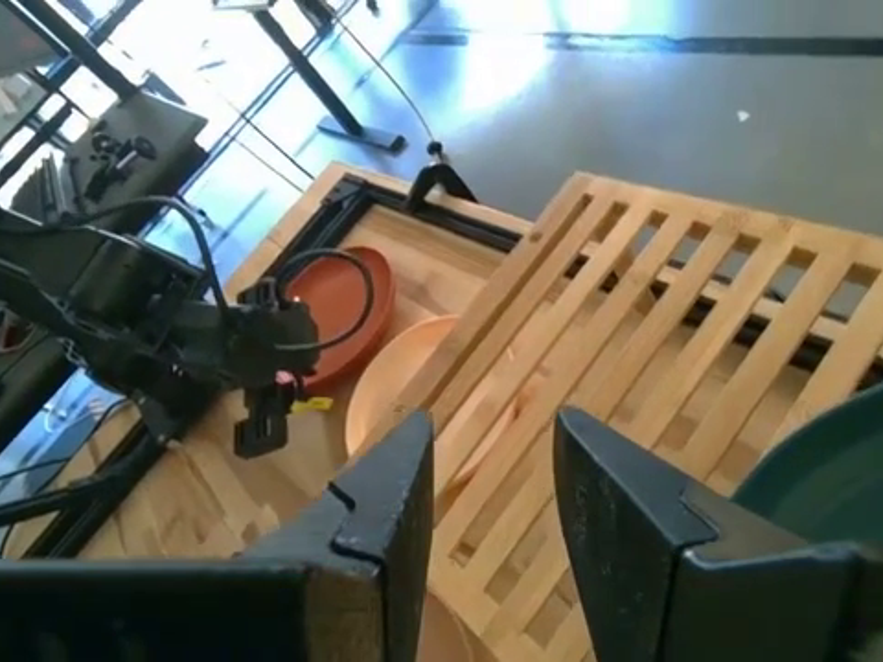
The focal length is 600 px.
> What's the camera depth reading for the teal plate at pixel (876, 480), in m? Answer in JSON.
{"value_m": 0.194}
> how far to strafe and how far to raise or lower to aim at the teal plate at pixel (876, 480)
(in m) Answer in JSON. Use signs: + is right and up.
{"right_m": 0.134, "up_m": -0.058}
